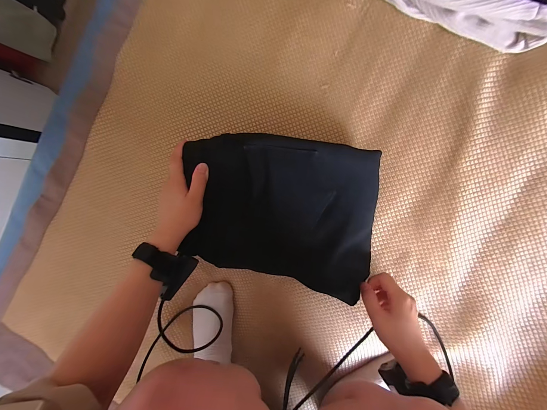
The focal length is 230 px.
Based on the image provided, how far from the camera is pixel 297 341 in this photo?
1.477 ft

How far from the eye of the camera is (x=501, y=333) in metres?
0.372

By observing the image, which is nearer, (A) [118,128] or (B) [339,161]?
(B) [339,161]

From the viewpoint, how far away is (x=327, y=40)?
37.4 cm

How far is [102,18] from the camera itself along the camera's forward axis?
0.422 meters

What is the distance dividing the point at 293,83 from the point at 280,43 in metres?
0.066

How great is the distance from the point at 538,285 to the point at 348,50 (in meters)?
0.470

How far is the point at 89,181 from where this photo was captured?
444mm

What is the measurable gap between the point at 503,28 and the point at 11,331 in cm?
104.4

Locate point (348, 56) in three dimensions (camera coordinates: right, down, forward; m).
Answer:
(0.120, -0.235, 0.372)

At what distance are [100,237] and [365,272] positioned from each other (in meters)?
0.514

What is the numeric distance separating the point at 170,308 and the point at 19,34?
95.6 centimetres

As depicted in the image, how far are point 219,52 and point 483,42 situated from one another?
40.1 centimetres

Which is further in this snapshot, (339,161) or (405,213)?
(405,213)

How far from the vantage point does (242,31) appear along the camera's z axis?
389 mm

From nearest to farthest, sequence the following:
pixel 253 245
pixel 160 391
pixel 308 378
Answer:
pixel 160 391, pixel 253 245, pixel 308 378

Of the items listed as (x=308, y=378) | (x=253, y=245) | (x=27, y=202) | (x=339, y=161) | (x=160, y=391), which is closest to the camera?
(x=160, y=391)

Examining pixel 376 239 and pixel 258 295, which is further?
pixel 258 295

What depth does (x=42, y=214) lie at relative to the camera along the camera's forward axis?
0.452 m

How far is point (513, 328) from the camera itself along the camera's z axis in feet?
1.213

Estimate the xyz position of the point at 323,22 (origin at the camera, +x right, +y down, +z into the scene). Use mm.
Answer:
(79, -290, 372)

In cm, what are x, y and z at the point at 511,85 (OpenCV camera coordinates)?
(35.0, -17.5, 34.4)

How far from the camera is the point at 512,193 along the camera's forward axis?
0.355 meters
